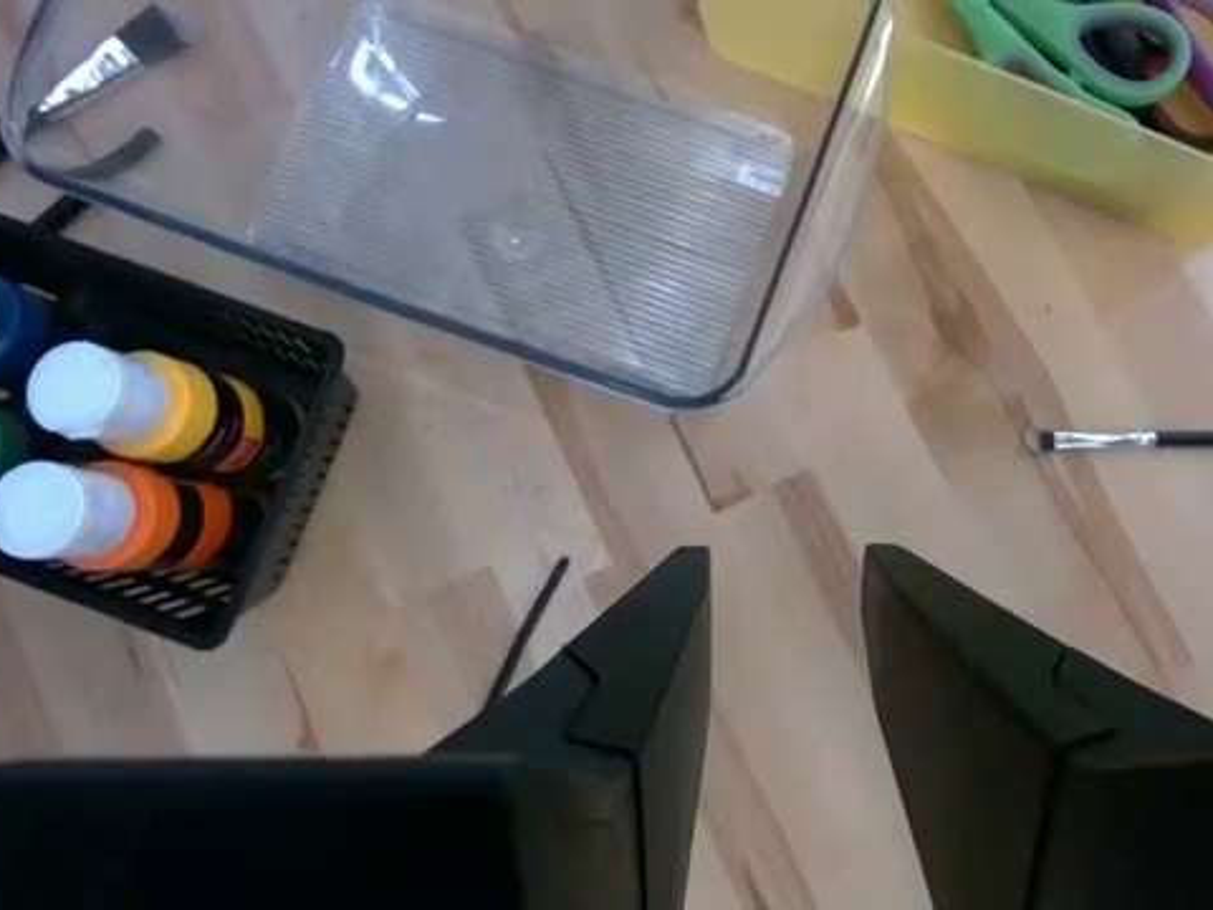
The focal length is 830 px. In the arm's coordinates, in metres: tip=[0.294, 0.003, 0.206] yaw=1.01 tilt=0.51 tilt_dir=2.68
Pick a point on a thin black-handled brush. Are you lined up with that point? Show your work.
Thin black-handled brush: at (1060, 441)
Spot straight below the gripper: (785, 579)
Offset right in the picture ~ 0.111 m
Offset up in the picture ~ 0.054 m
Picture right, in the arm's axes = (cos(yaw), sin(yaw)) = (cos(1.01), sin(1.01)) = (0.532, 0.847)
Picture up, in the arm's axes = (-sin(yaw), cos(yaw)) = (-0.847, 0.532)
Move = offset right * picture right + offset up * picture up = 0.111 * (0.532, 0.847) + 0.054 * (-0.847, 0.532) = (0.013, 0.123) m
Target = tip + move = (0.294, 0.003) + (0.013, 0.123) = (0.307, 0.126) m
Distance to move = sqrt(0.013**2 + 0.123**2) = 0.124 m
Lined up (within 0.02 m)? 0.124 >= 0.02, so no
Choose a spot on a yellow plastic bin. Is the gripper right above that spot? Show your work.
Yellow plastic bin: at (1199, 198)
Spot straight below the gripper: (785, 579)
Offset right in the picture ~ 0.153 m
Offset up in the picture ~ 0.138 m
Picture right, in the arm's axes = (cos(yaw), sin(yaw)) = (cos(1.01), sin(1.01)) = (0.532, 0.847)
Picture up, in the arm's axes = (-sin(yaw), cos(yaw)) = (-0.847, 0.532)
Move = offset right * picture right + offset up * picture up = 0.153 * (0.532, 0.847) + 0.138 * (-0.847, 0.532) = (-0.035, 0.203) m
Target = tip + move = (0.294, 0.003) + (-0.035, 0.203) = (0.259, 0.206) m
Distance to move = sqrt((-0.035)**2 + 0.203**2) = 0.206 m
Lined up (within 0.02 m)? 0.206 >= 0.02, so no
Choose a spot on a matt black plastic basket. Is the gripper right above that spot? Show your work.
Matt black plastic basket: at (132, 307)
Spot straight below the gripper: (785, 579)
Offset right in the picture ~ -0.247 m
Offset up in the picture ~ 0.101 m
Picture right, in the arm's axes = (cos(yaw), sin(yaw)) = (cos(1.01), sin(1.01)) = (0.532, 0.847)
Picture up, in the arm's axes = (-sin(yaw), cos(yaw)) = (-0.847, 0.532)
Move = offset right * picture right + offset up * picture up = -0.247 * (0.532, 0.847) + 0.101 * (-0.847, 0.532) = (-0.217, -0.155) m
Target = tip + move = (0.294, 0.003) + (-0.217, -0.155) = (0.077, -0.152) m
Distance to move = sqrt((-0.217)**2 + (-0.155)**2) = 0.267 m
Lined up (within 0.02 m)? 0.267 >= 0.02, so no
